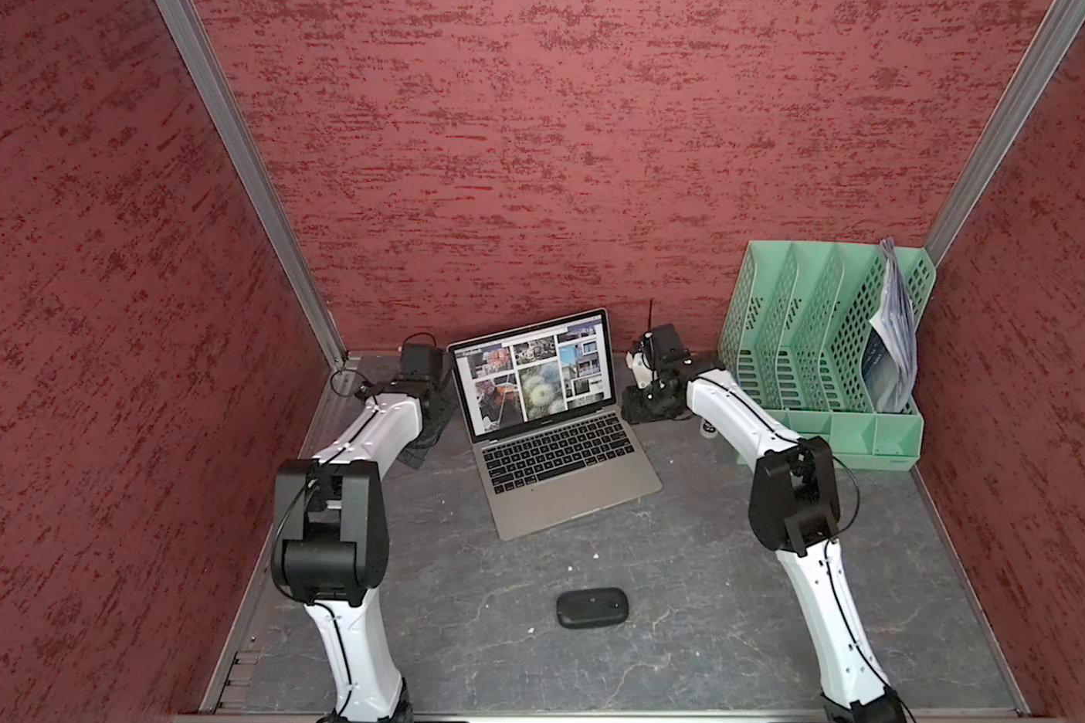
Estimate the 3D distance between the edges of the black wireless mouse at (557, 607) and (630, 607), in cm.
11.3
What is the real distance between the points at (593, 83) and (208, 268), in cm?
64.1
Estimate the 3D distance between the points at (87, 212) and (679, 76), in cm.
77.8
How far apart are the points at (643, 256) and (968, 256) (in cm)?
56.4
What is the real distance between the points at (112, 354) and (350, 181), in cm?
46.5
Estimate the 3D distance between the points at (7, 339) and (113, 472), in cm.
19.0
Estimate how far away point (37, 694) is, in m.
0.58
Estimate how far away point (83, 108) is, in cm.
62.6
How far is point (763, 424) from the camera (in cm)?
70.6
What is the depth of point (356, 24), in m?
0.78
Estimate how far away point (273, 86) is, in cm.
84.1
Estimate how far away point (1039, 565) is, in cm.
82.0
